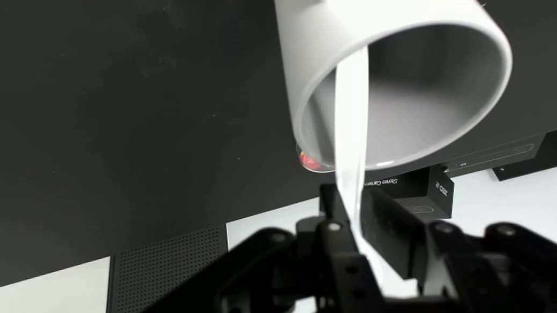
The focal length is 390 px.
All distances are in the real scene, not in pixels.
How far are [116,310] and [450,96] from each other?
39.13 inches

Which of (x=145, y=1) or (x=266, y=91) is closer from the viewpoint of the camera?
(x=145, y=1)

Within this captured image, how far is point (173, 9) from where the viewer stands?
25.1 cm

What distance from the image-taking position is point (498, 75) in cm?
15.4

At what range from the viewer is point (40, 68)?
27.3 centimetres

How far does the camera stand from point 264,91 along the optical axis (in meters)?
0.32

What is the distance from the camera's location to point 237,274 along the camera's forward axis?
0.10 metres

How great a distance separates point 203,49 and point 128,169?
16.4cm

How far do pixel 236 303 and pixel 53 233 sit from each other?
448 millimetres

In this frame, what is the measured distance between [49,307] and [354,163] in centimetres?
111.1

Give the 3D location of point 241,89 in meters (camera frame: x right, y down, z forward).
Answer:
(-0.030, -0.054, 0.318)

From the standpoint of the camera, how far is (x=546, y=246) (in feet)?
0.37

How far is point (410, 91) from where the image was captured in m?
0.20

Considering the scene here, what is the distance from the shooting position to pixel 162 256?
1.00m

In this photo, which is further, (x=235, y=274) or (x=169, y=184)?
(x=169, y=184)

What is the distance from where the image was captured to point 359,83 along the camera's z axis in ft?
0.51

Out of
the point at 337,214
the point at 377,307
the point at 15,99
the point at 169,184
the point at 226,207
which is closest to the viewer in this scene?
the point at 377,307

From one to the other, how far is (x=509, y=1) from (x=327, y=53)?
0.22 m

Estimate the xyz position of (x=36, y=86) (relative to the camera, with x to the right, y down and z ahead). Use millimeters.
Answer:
(-172, -50, 284)

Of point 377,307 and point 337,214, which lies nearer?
point 377,307

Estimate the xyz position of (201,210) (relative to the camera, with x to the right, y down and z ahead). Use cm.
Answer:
(-9.3, 6.5, 47.4)

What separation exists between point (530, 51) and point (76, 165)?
0.41m

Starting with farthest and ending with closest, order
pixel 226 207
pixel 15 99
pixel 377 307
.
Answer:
pixel 226 207
pixel 15 99
pixel 377 307
